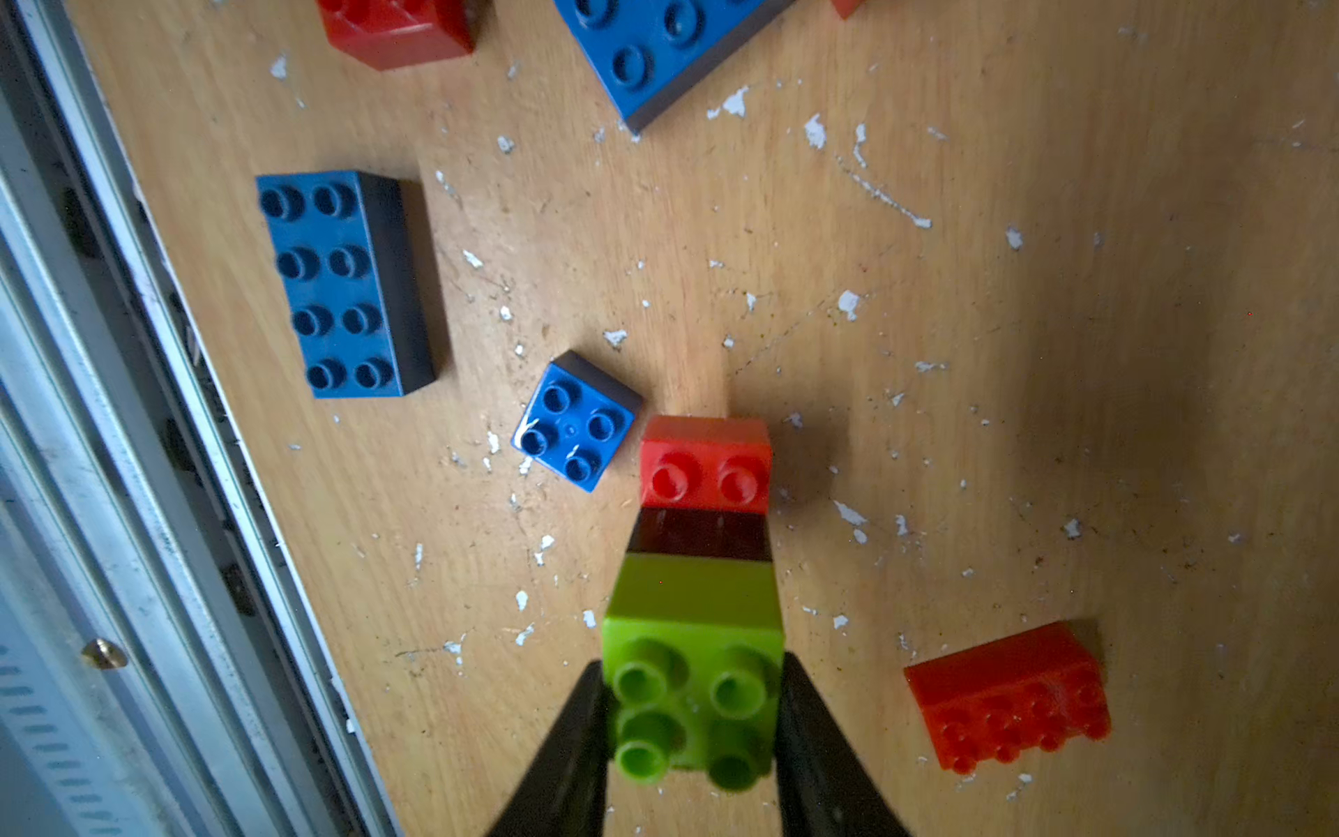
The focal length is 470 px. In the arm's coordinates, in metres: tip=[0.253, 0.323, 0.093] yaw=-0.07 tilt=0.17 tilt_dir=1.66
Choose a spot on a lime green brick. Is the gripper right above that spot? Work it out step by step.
Lime green brick: at (693, 602)
Where the gripper would land: (681, 682)
Error right in the image ≈ 0.001 m
Error up in the image ≈ 0.022 m
Image right, in the arm's axes = (cos(yaw), sin(yaw)) = (cos(-0.07), sin(-0.07)) = (0.998, -0.070)
Image up, in the arm's axes = (-sin(yaw), cos(yaw)) = (0.070, 0.998)
Move = error right × image right + error up × image up = 0.001 × (0.998, -0.070) + 0.022 × (0.070, 0.998) = (0.003, 0.022) m
Goal = tip + move = (0.253, 0.323) + (0.003, 0.022) = (0.256, 0.345) m
Length of the move = √(0.003² + 0.022²) = 0.022 m
Lined up (within 0.02 m)? 0.022 ≥ 0.02, so no
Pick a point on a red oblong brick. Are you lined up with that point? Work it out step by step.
Red oblong brick: at (1007, 696)
Where the gripper would land: (681, 682)
Error right in the image ≈ 0.120 m
Error up in the image ≈ -0.068 m
Image right, in the arm's axes = (cos(yaw), sin(yaw)) = (cos(-0.07), sin(-0.07)) = (0.998, -0.070)
Image up, in the arm's axes = (-sin(yaw), cos(yaw)) = (0.070, 0.998)
Move = error right × image right + error up × image up = 0.120 × (0.998, -0.070) + (-0.068) × (0.070, 0.998) = (0.115, -0.076) m
Goal = tip + move = (0.253, 0.323) + (0.115, -0.076) = (0.368, 0.247) m
Length of the move = √(0.115² + (-0.076)²) = 0.138 m
Lined up (within 0.02 m)? 0.138 ≥ 0.02, so no
